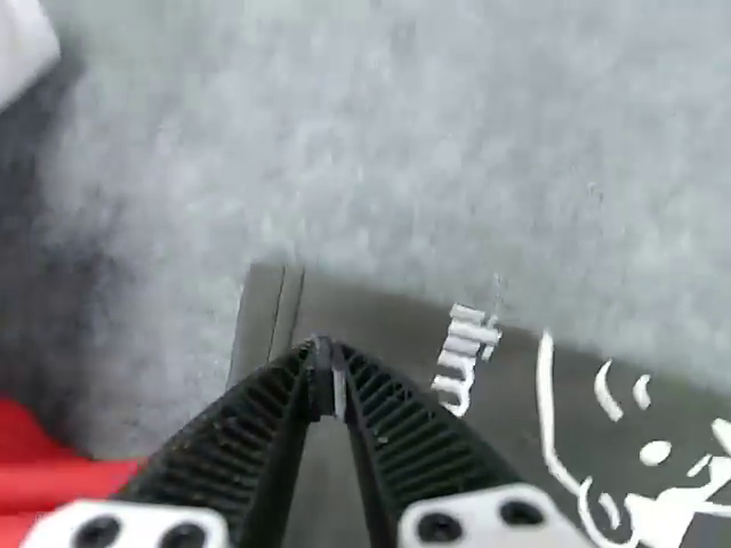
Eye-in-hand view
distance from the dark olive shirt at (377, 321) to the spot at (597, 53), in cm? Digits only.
13.4
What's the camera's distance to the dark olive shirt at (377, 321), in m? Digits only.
0.181
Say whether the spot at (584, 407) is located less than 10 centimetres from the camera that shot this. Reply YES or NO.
NO.
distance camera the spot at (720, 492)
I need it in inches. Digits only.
7.4
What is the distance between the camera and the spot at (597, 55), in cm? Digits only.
20.0
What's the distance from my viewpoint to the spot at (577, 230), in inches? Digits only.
7.6
